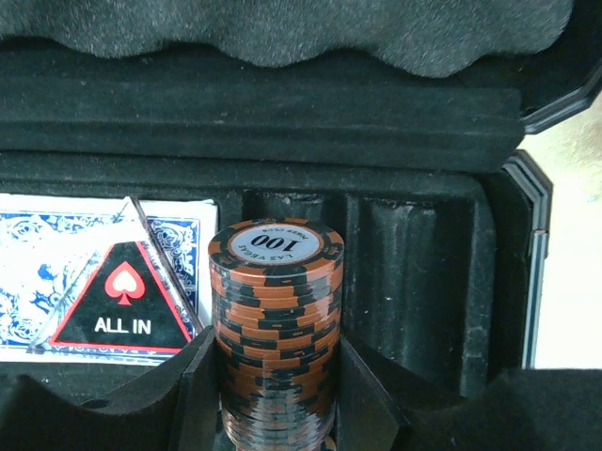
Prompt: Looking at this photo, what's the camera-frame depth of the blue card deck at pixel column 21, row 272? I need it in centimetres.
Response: 15.2 centimetres.

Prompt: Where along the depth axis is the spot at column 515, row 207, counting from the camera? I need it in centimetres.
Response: 14.5 centimetres.

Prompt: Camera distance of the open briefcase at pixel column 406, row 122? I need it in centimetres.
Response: 12.4 centimetres.

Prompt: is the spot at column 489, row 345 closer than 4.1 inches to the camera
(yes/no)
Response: No.

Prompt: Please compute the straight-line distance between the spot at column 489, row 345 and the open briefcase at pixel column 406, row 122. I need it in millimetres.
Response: 93 millimetres.

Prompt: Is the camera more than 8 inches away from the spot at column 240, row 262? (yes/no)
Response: No.

